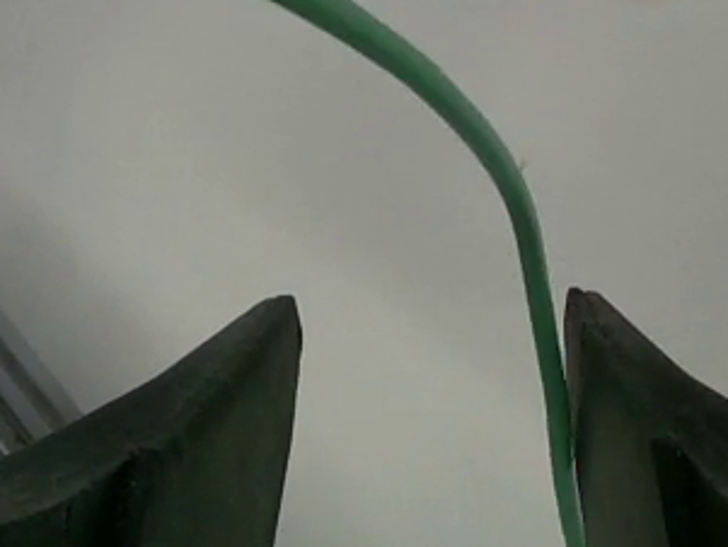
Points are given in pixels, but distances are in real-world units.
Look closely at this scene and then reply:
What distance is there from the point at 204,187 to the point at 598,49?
0.188m

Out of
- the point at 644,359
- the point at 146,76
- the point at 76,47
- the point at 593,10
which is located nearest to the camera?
the point at 644,359

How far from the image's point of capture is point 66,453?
0.091 metres

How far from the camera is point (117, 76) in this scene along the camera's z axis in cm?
49.5

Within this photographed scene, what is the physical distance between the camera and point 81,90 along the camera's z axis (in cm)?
50.9

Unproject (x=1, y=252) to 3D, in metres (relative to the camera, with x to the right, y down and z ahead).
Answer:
(-0.183, -0.011, 0.506)

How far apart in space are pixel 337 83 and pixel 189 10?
4.57 inches

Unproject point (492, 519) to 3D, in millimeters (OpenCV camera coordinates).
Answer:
(41, 78, 310)

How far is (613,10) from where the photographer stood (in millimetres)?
337

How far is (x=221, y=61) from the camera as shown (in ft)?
1.485

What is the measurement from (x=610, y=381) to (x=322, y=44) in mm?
335

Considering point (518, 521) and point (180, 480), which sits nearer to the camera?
point (180, 480)

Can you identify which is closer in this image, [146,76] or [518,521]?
[518,521]

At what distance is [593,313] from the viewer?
0.430 feet

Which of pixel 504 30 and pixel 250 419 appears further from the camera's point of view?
pixel 504 30

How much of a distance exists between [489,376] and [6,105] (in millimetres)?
350

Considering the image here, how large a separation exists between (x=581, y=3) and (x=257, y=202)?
0.159 m

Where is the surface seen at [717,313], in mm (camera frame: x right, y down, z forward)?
(108, 12, 286)

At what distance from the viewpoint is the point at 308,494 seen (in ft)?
1.164

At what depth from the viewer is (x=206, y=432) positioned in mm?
100

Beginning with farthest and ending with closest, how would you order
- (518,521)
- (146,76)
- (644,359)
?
(146,76) → (518,521) → (644,359)

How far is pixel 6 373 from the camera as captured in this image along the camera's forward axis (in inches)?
18.69
